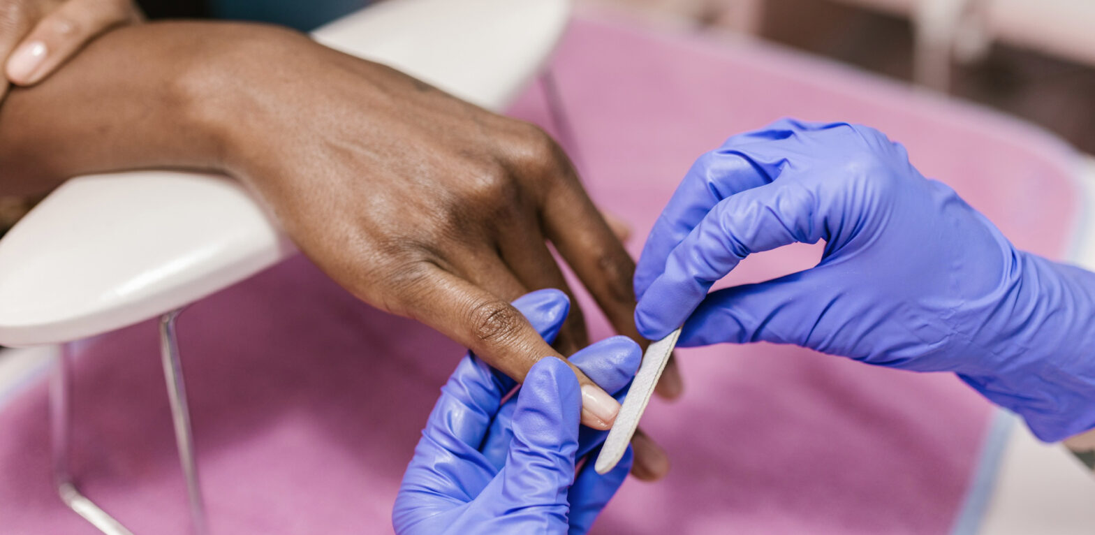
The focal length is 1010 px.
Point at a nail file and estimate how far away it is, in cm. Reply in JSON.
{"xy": [635, 401], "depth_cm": 38.7}
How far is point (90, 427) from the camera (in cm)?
51.1
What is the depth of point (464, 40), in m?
0.572
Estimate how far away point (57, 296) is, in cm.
40.5
